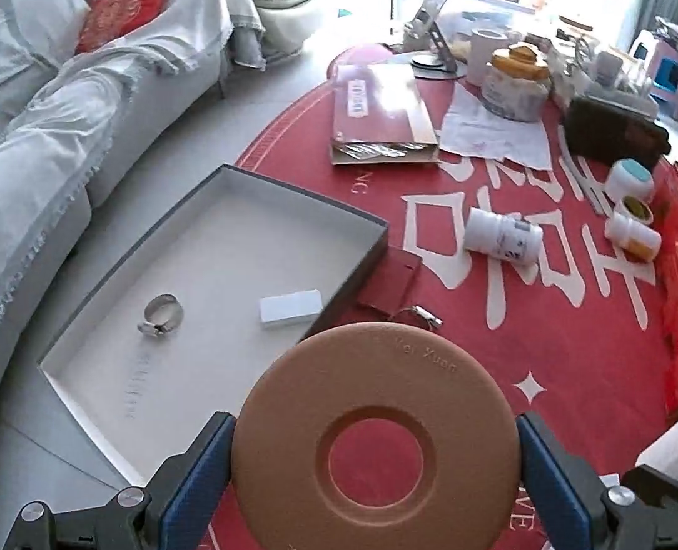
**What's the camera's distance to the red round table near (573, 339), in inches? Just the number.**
11.0

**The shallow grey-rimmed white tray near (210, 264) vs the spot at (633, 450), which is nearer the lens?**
spot at (633, 450)

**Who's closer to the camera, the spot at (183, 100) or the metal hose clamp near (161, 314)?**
metal hose clamp near (161, 314)

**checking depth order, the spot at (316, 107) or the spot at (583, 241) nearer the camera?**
spot at (583, 241)

